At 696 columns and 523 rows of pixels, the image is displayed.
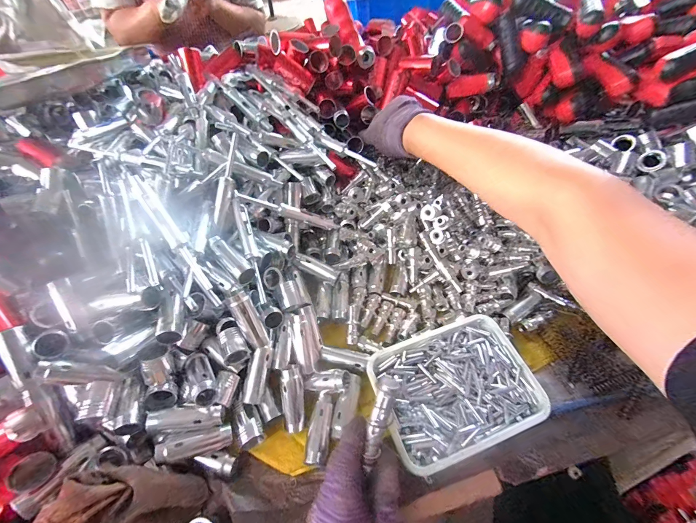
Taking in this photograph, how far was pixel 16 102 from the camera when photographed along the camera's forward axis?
0.400 m

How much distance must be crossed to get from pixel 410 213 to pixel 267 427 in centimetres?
34.3

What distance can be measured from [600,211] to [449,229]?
0.747 ft

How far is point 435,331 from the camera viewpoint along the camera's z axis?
1.227 ft

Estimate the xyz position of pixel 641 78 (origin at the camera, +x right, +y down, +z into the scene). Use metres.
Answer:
(0.492, -0.306, 0.494)

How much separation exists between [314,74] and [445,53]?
254 mm

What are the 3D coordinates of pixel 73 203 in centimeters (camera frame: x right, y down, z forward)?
(-33.7, -7.2, 36.2)

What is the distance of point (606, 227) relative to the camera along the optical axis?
0.707 feet

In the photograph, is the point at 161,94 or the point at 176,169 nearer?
the point at 176,169

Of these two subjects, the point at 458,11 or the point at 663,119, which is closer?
the point at 663,119

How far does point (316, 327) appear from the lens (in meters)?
0.388

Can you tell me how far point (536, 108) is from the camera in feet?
1.921

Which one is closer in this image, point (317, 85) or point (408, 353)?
point (408, 353)

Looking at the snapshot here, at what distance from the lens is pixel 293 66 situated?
0.457 meters

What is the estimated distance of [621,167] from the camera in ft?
1.500

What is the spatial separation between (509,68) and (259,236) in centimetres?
55.3

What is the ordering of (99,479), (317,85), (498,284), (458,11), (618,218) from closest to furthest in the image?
1. (618,218)
2. (99,479)
3. (498,284)
4. (317,85)
5. (458,11)

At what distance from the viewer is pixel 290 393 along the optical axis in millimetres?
336

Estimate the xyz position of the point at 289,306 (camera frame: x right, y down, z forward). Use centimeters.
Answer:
(-7.4, 5.7, 37.0)

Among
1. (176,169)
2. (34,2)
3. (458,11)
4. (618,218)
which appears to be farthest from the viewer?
(34,2)

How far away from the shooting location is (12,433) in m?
0.276

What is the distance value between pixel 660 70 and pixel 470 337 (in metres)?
0.547

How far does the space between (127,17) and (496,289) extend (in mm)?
1256
